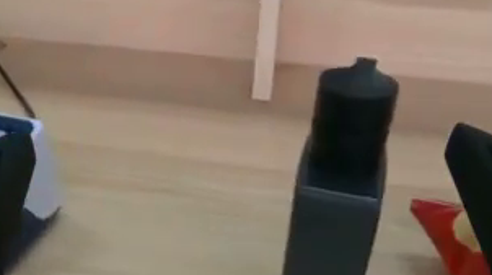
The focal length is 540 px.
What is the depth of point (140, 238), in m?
0.34
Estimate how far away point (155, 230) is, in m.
0.35
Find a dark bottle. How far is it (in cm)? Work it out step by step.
Pixel: (334, 264)
Edge pixels: (293, 206), (378, 219)
Size in pixels = √((378 - 293)² + (219 - 206)²) = 86 px
Physical size ≈ 3.2 cm
Distance = focal length · physical size / size in pixels = 540 · 3.2 / 86 = 20.1 cm
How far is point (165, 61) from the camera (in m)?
0.60
